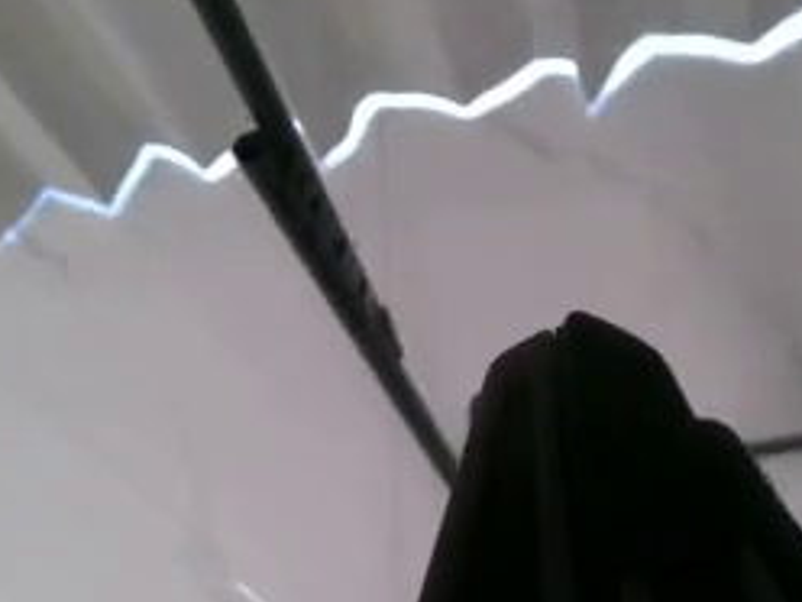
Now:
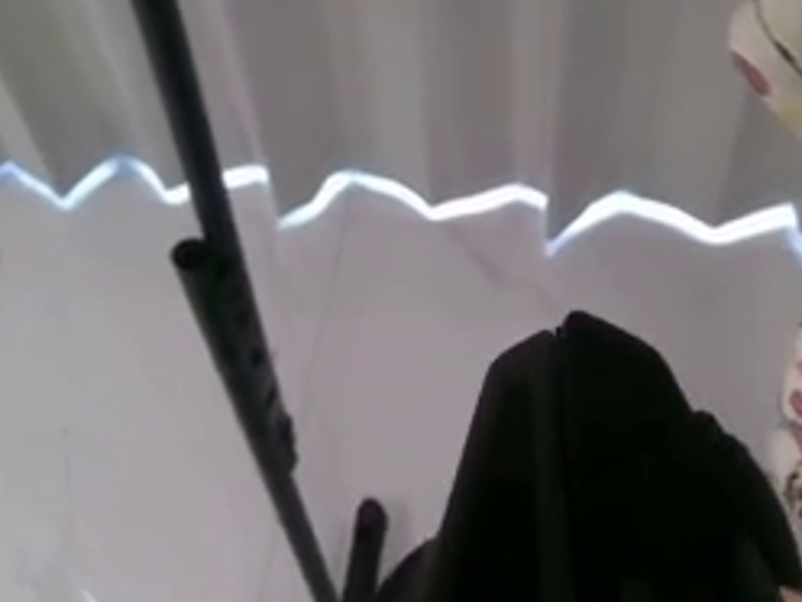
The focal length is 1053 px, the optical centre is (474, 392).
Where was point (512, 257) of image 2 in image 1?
[556, 129]
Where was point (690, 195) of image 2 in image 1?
[720, 17]
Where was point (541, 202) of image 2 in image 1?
[571, 69]
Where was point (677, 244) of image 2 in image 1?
[717, 72]
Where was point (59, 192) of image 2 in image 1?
[103, 201]
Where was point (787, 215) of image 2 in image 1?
out of view
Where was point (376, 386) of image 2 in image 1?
[456, 292]
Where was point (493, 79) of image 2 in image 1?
out of view
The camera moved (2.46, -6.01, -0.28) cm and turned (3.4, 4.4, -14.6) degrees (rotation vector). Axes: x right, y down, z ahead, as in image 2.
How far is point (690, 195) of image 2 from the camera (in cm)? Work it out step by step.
Match in image 1: (720, 17)
Lens distortion: small
Without the rotation = (720, 17) rotated by (-3.4, -4.4, 14.6) degrees = (709, 152)
Shift in y = 152 - 195 = -43 px
Pixels from centre = 152 - 392 = -240 px
Depth = (focal length × move down - pixels from centre × move ahead) / shift = (1053 × (-6.01) - (-240) × (-0.28)) / (-43) = (-6328.53 - 67.2) / (-43) = -6395.73 / (-43) = 148.7 cm
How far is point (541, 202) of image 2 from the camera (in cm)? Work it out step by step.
Match in image 1: (571, 69)
Lens distortion: small
Without the rotation = (571, 69) rotated by (-3.4, -4.4, 14.6) degrees = (558, 161)
Shift in y = 161 - 202 = -41 px
Pixels from centre = 161 - 392 = -231 px
Depth = (focal length × move down - pixels from centre × move ahead) / shift = (1053 × (-6.01) - (-231) × (-0.28)) / (-41) = (-6328.53 - 64.68) / (-41) = -6393.21 / (-41) = 155.9 cm
